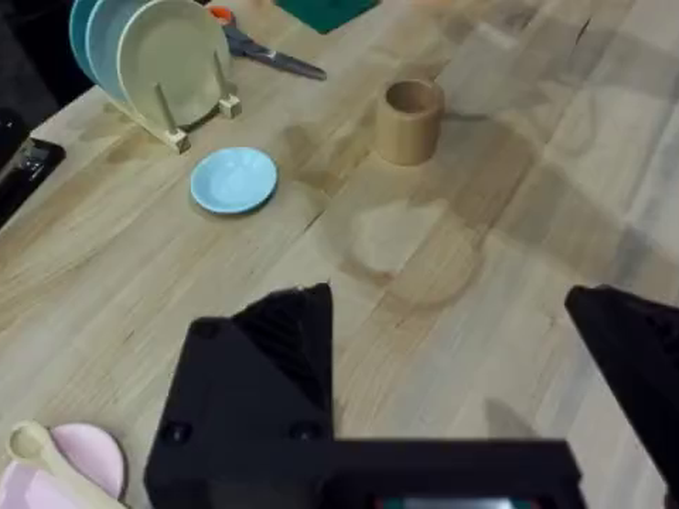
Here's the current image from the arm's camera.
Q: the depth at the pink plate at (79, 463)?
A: about 13.3 inches
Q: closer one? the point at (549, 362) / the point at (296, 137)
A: the point at (549, 362)
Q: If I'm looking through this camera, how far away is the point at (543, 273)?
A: about 16.4 inches
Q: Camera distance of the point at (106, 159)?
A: about 19.9 inches
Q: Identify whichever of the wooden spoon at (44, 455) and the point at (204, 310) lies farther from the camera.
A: the point at (204, 310)
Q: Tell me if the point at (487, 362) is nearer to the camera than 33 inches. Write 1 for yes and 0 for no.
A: 1
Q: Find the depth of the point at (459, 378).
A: about 14.6 inches
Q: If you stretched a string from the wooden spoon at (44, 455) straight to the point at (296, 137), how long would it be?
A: about 13.4 inches
